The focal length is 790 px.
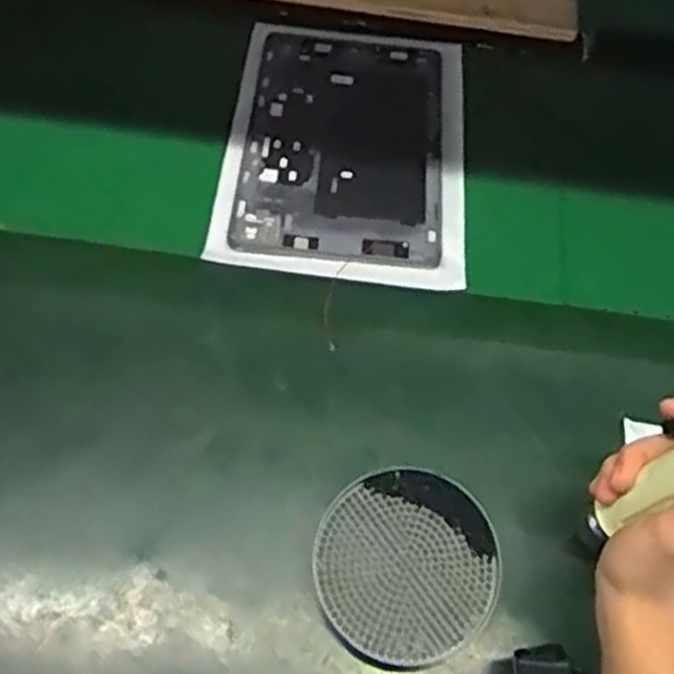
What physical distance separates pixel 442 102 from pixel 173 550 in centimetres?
44.1

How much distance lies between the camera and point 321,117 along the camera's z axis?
68.8cm

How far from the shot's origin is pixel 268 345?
1.862ft

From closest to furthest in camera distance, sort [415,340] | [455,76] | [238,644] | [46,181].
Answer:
[238,644]
[415,340]
[46,181]
[455,76]

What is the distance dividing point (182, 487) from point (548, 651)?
24.3 centimetres

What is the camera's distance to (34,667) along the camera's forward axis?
47.5cm

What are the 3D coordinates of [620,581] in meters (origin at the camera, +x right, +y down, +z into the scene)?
(0.147, 0.126, 0.414)

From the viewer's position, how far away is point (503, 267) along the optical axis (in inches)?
24.16

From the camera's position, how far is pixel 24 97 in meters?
0.724

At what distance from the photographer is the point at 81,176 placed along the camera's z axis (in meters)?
0.626

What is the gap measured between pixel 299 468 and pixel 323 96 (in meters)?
0.350

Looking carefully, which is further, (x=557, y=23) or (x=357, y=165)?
(x=557, y=23)

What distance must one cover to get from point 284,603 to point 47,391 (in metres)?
0.219

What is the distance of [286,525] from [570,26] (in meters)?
0.551

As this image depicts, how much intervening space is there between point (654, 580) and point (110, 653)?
12.01 inches

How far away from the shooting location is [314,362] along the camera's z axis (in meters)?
0.559

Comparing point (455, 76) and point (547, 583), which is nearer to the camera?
point (547, 583)

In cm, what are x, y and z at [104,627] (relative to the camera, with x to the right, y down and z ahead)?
(-13.5, 16.9, 48.4)

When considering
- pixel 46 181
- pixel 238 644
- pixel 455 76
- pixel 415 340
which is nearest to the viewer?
pixel 238 644

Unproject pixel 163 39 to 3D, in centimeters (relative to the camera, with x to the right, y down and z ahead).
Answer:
(-16.4, -28.2, 73.7)

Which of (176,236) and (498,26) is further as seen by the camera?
(498,26)

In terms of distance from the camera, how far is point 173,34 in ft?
2.423

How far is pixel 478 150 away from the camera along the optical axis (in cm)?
89.6
